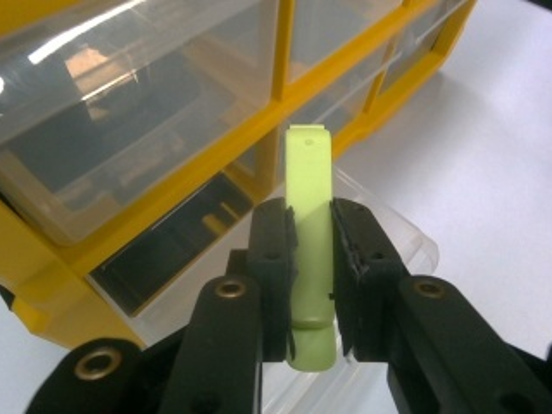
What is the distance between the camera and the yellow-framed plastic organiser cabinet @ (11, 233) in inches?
4.1 in
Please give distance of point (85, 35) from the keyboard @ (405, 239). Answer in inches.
Not found
